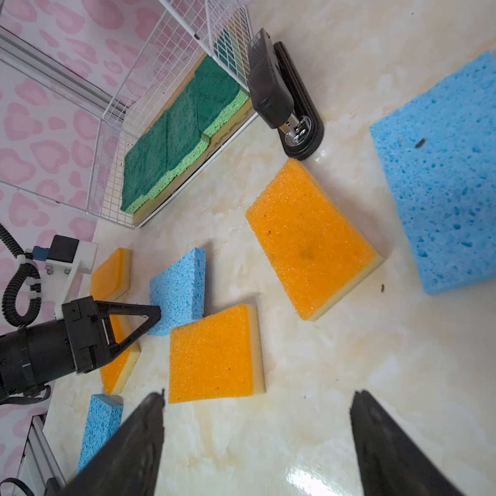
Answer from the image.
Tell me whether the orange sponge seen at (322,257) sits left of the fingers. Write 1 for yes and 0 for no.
0
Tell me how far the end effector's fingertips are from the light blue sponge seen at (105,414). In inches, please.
It measures 15.1 in.
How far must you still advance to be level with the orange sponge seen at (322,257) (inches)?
4.6 in along the approach axis.
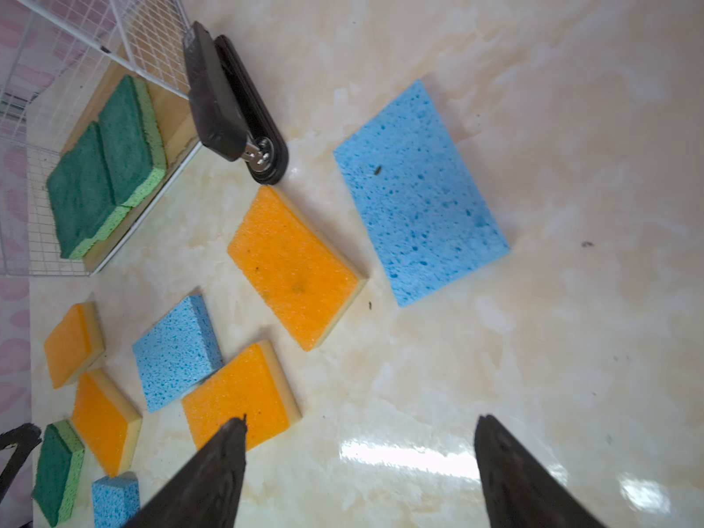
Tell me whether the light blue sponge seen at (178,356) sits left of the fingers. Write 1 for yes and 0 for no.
1
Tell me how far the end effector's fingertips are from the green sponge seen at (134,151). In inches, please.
It measures 14.0 in.
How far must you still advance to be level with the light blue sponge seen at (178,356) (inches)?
6.7 in along the approach axis.
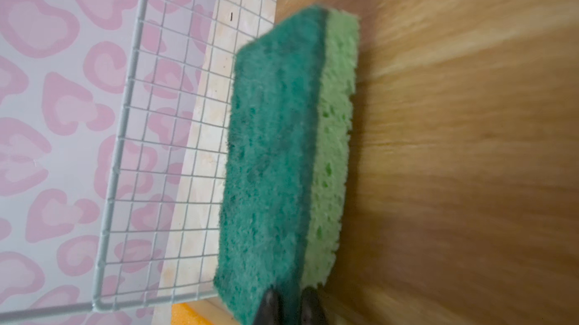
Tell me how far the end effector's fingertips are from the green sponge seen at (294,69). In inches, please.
It measures 3.0 in.
